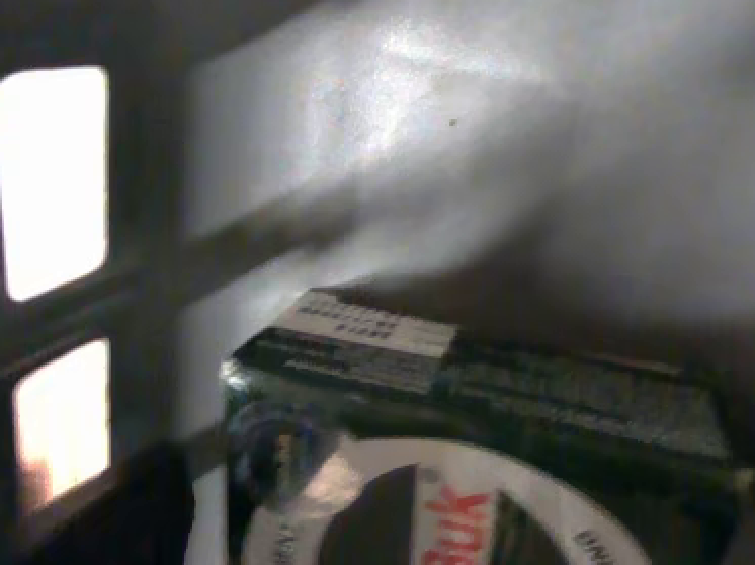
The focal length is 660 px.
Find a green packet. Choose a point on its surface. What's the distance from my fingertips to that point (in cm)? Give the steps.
Where the fingertips would meet: at (471, 482), depth ≈ 9.5 cm
Green packet: at (470, 472), depth ≈ 7.7 cm
Forward = object depth − fingertip depth = 7.7 − 9.5 = -1.8 cm
Right of the fingertips ≈ 0.0 cm
Down from the fingertips ≈ -0.8 cm
Straight-line distance = √(forward² + right² + down²) = √((-1.8)² + 0.0² + (-0.8)²) = 2.0 cm
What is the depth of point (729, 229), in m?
0.086
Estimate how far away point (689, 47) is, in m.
0.080
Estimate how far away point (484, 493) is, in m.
0.077
